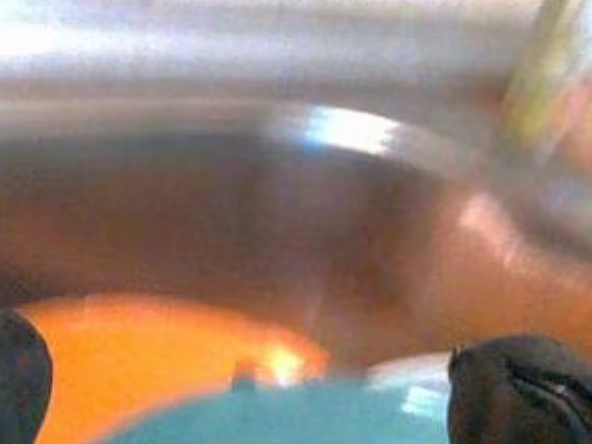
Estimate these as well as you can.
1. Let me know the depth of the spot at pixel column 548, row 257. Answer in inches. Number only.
13.8
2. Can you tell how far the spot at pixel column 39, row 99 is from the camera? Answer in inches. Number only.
14.3
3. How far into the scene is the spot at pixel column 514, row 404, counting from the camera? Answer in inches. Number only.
3.5
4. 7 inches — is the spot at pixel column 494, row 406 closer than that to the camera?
Yes
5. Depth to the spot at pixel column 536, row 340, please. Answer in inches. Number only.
3.9
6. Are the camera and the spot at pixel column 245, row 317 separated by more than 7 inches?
Yes
